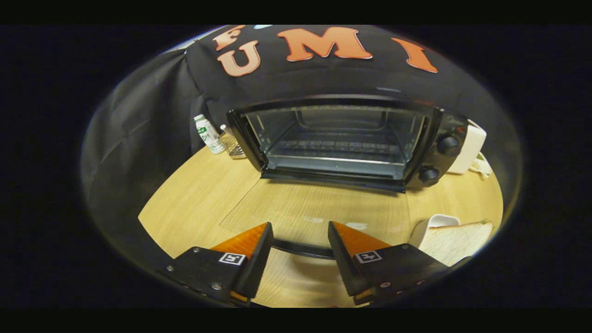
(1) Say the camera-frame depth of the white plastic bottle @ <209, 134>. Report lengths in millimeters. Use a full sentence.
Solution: The estimated depth of the white plastic bottle @ <209, 134> from the camera is 467 mm.
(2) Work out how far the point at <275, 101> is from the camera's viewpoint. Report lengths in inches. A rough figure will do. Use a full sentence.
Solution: The point at <275, 101> sits 8 in from the camera.
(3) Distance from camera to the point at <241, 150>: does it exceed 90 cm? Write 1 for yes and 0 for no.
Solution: 0
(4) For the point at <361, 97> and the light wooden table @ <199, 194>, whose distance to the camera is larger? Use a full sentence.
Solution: Measured from the camera, the farther of the point at <361, 97> and the light wooden table @ <199, 194> is the light wooden table @ <199, 194>.
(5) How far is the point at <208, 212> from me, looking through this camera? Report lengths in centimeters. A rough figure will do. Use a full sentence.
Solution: The depth of the point at <208, 212> is 30 cm.
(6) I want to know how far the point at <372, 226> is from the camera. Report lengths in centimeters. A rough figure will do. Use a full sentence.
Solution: The camera is separated from the point at <372, 226> by 21 cm.
